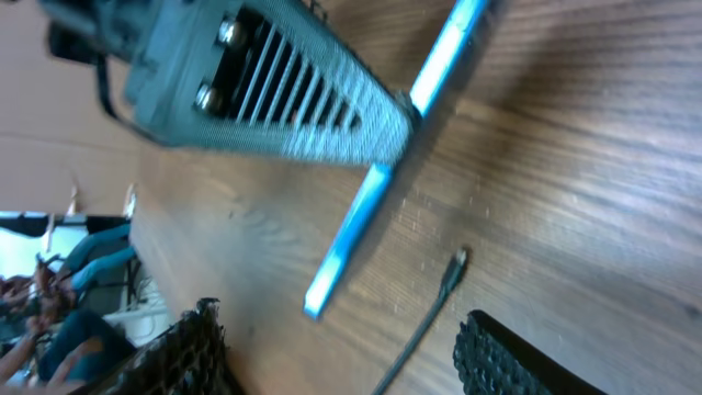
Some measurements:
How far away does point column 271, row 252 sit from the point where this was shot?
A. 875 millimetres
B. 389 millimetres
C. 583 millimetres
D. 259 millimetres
B
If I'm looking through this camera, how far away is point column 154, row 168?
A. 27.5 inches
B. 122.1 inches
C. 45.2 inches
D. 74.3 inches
A
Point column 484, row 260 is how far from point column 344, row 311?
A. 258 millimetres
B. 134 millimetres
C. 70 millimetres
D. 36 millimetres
B
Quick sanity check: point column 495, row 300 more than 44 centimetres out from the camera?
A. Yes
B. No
B
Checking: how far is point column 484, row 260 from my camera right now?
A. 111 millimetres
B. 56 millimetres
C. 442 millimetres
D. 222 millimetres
D
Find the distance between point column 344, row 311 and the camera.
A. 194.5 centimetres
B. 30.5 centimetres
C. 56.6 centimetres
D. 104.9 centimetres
B
